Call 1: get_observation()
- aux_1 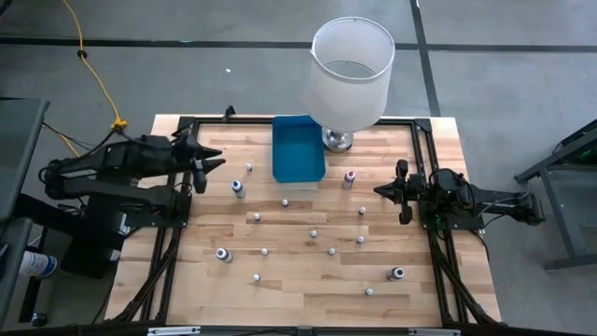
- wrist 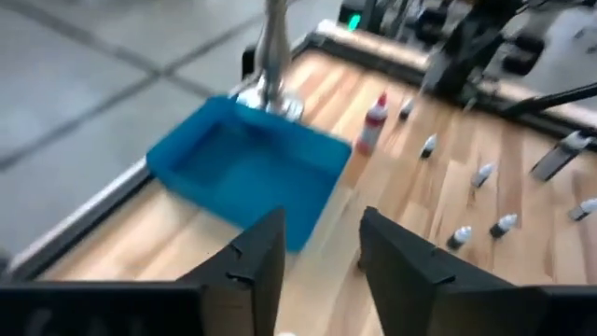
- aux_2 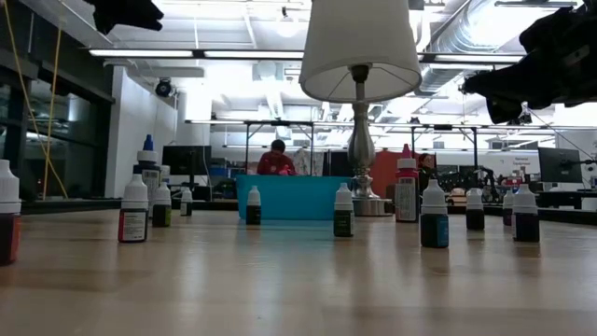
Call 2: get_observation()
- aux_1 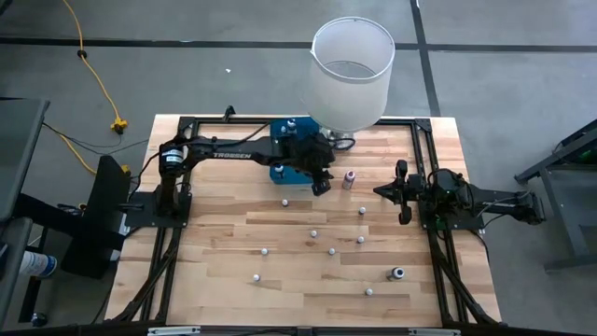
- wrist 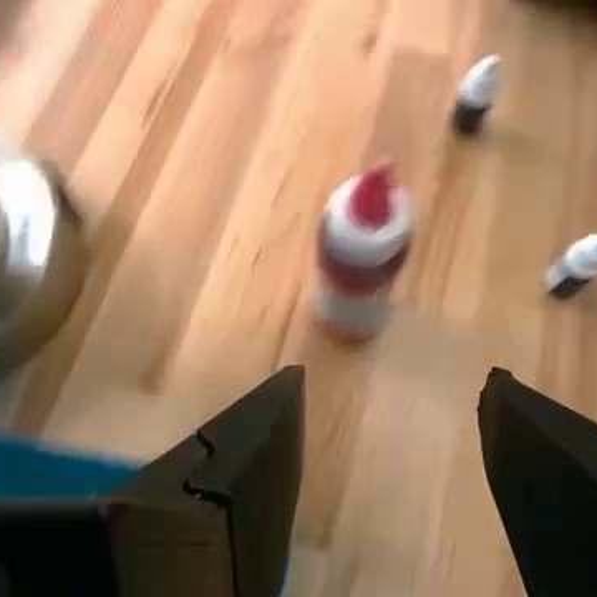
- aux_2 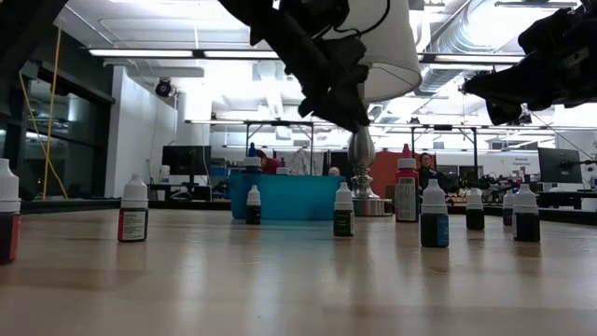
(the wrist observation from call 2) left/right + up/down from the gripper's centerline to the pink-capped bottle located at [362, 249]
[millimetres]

8 to the left and 11 up

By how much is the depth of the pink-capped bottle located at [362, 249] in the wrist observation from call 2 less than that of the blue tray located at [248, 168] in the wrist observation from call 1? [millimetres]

316

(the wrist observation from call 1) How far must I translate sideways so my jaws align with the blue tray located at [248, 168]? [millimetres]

97 to the left

